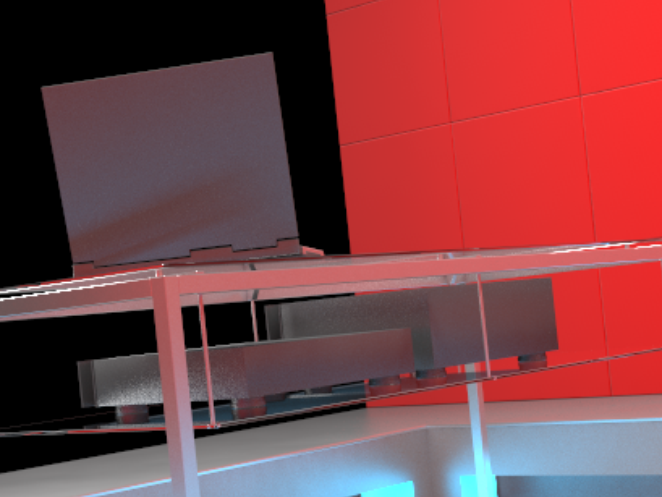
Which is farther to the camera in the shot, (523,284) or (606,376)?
(606,376)

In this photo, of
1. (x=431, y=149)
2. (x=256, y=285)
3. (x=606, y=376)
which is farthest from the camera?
(x=431, y=149)

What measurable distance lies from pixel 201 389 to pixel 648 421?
6.78 ft

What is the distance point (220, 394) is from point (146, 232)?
27 cm

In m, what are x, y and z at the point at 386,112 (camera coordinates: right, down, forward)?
(0.20, -0.50, 5.41)

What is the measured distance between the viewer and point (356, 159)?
549 centimetres

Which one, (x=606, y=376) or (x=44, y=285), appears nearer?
(x=44, y=285)

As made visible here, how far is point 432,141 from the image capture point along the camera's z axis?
5.29 m

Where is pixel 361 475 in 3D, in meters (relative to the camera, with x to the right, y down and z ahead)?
(0.09, 0.64, 4.09)

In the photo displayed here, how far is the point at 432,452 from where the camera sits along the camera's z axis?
4357 millimetres

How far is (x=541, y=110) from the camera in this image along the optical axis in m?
5.02

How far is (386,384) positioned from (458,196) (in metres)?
2.86

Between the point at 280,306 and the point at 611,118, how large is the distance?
96.0 inches

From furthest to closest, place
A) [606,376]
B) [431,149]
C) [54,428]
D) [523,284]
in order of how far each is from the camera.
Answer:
[431,149] → [606,376] → [523,284] → [54,428]

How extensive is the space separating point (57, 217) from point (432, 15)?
1678mm

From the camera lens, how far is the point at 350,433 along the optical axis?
4.38 metres

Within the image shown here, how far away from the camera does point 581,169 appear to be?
4.94 m

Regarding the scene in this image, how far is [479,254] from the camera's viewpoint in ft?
8.44

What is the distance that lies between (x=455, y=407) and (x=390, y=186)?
0.87 metres

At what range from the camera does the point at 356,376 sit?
2333 millimetres

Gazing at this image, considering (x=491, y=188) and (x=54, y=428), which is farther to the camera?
(x=491, y=188)

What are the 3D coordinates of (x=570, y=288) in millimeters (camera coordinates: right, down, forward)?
(795, 140, 4974)

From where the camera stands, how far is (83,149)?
2060 mm
